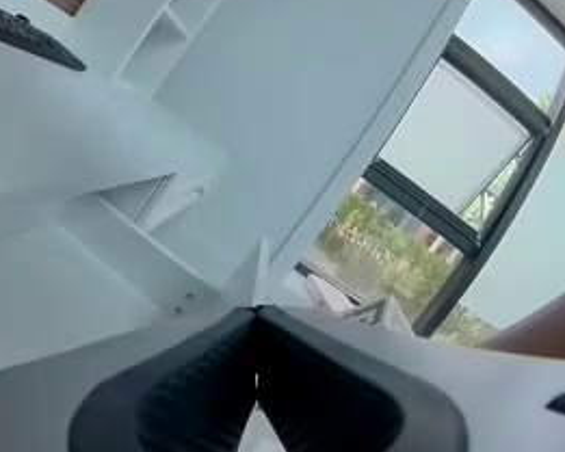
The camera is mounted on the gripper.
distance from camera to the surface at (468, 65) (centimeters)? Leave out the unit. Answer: 158.3
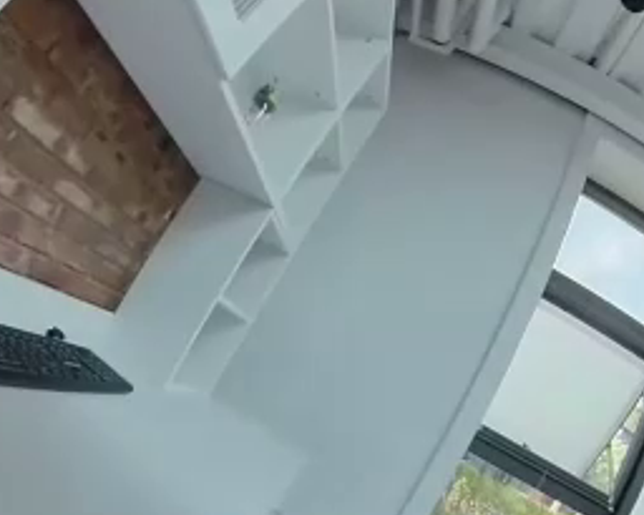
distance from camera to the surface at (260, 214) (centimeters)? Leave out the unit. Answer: 94.1
